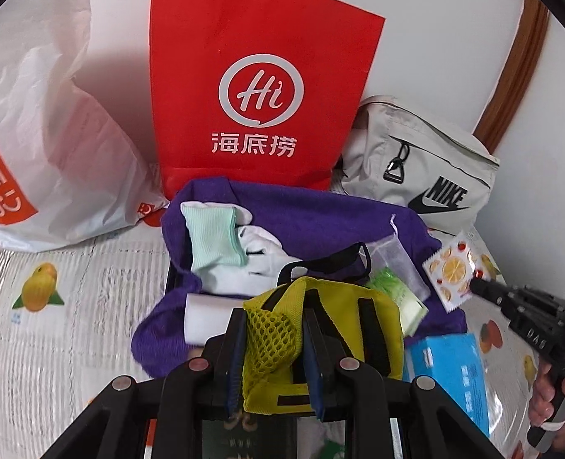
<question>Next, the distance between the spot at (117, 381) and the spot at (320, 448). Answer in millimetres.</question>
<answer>I'd say 201 millimetres.</answer>
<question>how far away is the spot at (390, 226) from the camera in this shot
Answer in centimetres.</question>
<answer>It's about 35.9 centimetres away.</answer>
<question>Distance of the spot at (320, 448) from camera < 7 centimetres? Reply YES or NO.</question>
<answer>NO.</answer>
